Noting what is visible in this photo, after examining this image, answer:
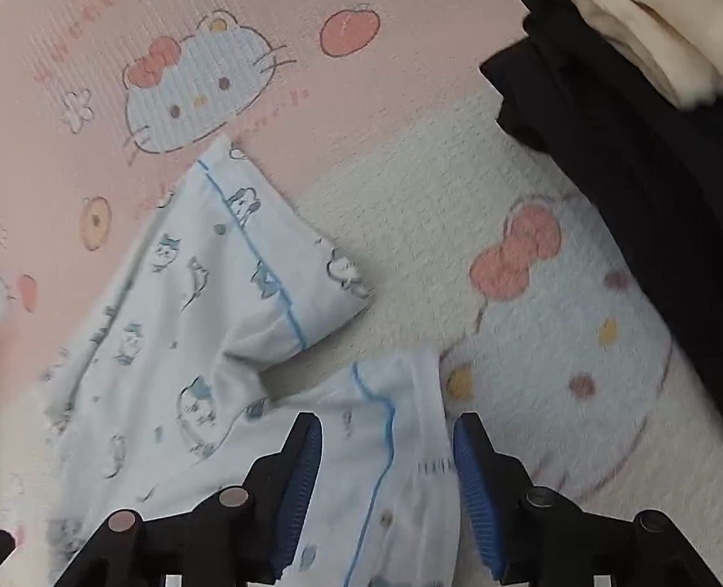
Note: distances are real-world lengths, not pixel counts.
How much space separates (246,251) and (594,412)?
0.210 metres

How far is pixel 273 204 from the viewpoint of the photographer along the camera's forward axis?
0.837 ft

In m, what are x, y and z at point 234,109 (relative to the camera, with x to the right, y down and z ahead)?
(-0.121, -0.174, 0.324)

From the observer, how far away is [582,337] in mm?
138

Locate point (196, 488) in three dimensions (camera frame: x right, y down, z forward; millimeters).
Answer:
(-84, 95, 164)

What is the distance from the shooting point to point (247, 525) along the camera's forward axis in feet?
0.222

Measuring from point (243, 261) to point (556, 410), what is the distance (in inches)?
7.50

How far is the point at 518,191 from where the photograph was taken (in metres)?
0.185

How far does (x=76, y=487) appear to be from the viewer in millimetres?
215

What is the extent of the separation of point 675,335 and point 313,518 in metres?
0.161

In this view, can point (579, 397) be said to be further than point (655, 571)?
Yes

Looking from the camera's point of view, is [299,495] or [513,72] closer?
[299,495]

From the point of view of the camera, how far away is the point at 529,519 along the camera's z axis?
6.4 cm

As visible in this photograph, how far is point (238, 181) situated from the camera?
0.284m

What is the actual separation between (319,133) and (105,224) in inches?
9.45

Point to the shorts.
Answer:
[182,325]

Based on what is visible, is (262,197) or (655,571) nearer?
(655,571)

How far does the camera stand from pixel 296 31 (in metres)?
0.320
